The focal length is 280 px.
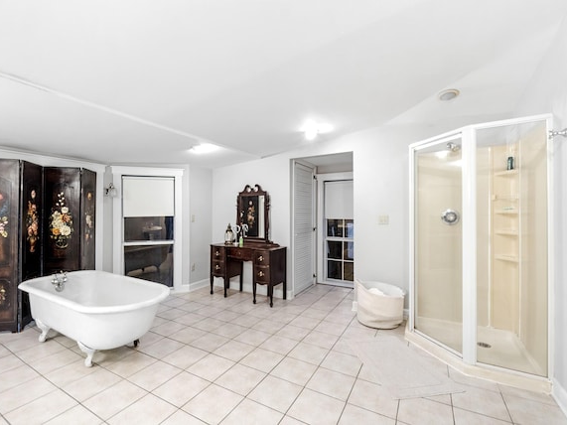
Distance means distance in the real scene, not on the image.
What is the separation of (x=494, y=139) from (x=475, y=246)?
0.92m

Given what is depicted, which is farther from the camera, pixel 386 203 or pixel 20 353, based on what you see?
pixel 386 203

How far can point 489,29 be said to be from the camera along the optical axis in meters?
1.90

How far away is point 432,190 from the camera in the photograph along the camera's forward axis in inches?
112

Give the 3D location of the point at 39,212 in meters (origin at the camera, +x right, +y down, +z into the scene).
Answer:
(-2.91, 0.01, 3.25)

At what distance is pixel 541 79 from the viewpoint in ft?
7.60

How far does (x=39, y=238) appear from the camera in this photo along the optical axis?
3264mm

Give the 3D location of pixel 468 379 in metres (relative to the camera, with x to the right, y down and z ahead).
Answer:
(1.41, 1.29, 2.23)

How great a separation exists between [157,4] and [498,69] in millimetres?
2638

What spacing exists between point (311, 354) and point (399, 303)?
119 centimetres

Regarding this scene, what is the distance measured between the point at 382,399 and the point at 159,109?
279 centimetres

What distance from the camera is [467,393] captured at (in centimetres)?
207

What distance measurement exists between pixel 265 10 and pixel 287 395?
238 centimetres

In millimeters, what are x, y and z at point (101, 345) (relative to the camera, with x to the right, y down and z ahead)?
(-1500, 1093, 2267)

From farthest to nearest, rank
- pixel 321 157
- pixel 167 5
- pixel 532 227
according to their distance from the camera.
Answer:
pixel 321 157, pixel 532 227, pixel 167 5

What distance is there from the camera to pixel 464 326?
2391 millimetres

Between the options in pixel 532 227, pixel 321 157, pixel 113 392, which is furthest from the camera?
pixel 321 157

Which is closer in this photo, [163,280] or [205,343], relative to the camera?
[205,343]

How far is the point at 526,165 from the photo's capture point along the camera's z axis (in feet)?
7.94

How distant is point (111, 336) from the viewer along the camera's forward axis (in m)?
2.26

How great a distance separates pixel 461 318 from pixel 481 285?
0.33 metres

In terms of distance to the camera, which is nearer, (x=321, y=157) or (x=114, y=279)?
(x=114, y=279)

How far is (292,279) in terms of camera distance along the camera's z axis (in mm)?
4243
